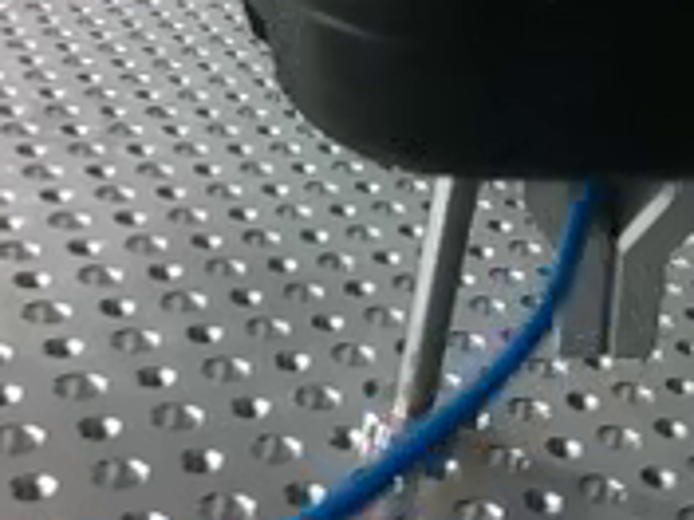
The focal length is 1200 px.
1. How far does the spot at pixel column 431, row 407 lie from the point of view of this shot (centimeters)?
23.6
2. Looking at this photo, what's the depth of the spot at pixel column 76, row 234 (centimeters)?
29.5
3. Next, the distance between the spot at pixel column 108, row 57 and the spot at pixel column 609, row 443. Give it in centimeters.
23.6
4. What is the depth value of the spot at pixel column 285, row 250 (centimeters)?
30.4
